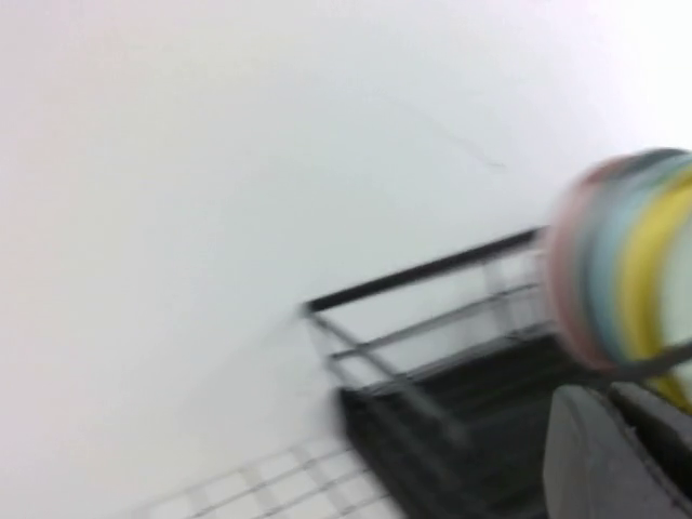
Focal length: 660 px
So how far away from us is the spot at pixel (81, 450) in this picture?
about 48.9 centimetres
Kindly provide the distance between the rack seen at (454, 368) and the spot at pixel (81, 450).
about 31.7 centimetres
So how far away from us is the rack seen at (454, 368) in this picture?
about 60.0 centimetres
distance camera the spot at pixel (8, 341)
about 45.6 centimetres
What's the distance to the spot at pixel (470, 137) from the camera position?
about 57.4 centimetres
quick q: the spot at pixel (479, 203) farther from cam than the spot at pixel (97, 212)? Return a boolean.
true
